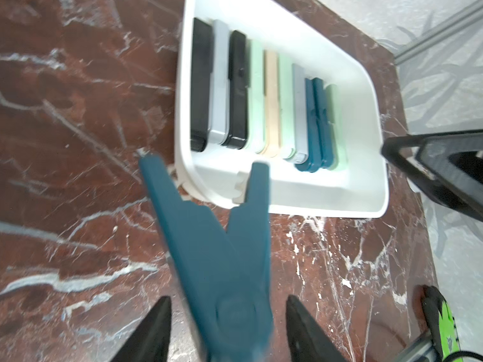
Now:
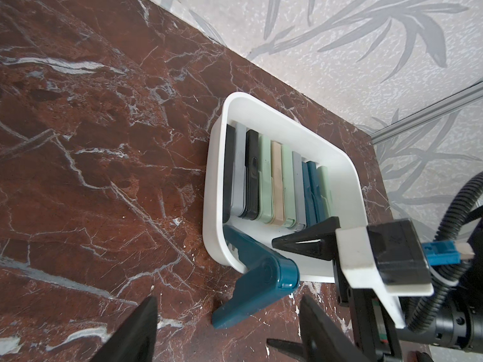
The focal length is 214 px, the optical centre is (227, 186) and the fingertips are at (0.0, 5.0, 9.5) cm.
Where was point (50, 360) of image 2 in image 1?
out of view
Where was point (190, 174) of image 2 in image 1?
[157, 93]
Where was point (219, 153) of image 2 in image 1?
[183, 57]
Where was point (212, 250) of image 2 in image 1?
[186, 184]
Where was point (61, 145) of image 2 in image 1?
out of view
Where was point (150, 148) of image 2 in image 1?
[97, 57]
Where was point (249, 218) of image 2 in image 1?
[234, 147]
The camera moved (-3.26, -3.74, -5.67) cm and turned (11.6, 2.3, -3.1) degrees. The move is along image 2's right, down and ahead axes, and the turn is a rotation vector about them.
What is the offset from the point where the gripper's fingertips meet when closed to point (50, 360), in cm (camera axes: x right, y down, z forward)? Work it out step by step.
Match in image 1: out of view, so can't triangulate
Estimated depth ≈ 18.6 cm
Right of the camera ≈ -15.5 cm
Down from the camera ≈ 14.3 cm
From the fingertips = (right, down, depth) - fingertips = (-15.5, 14.3, 18.6) - (0.0, 5.0, 9.5) = (-15.5, 9.3, 9.1) cm
Between the fingers? no
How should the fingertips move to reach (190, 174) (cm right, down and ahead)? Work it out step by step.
Match in image 1: (157, 93)
Lens distortion: small, but non-square pixels can throw off triangulation
Estimated depth ≈ 32.0 cm
Right of the camera = (x - centre x) × depth / focal length = (190 - 227) × 32.0 / 214 = -5.5 cm
Down from the camera = (y - centre y) × depth / focal length = (174 - 186) × 32.0 / 214 = -1.8 cm
From the fingertips = (right, down, depth) - fingertips = (-5.5, -1.8, 32.0) - (0.0, 5.0, 9.5) = (-5.5, -6.8, 22.5) cm
Between the fingers? no
